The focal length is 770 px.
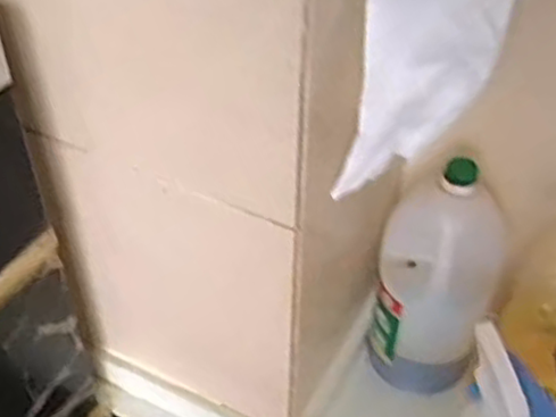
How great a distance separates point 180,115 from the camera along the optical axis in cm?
57.2

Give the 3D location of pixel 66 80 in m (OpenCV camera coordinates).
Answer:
(-0.164, -0.098, 0.604)

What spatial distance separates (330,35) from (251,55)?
56 mm

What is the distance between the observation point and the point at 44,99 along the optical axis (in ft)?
2.06

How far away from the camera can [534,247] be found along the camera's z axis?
79.7 centimetres

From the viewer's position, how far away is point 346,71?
53.8cm

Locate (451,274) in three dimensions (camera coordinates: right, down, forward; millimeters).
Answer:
(163, 63, 720)

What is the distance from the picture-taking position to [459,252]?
0.72 metres

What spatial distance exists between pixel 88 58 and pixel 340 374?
1.453 ft

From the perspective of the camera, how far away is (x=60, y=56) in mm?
595

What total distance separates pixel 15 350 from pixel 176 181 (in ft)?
0.70

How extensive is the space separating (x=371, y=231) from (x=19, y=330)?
1.217 ft

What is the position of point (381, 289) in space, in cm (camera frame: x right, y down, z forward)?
(10.8, 8.5, 79.7)

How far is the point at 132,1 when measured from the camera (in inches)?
21.17

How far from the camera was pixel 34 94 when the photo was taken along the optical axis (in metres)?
0.63

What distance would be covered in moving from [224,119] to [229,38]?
64 millimetres

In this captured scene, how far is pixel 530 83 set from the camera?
2.524ft

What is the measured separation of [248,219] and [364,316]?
296 millimetres
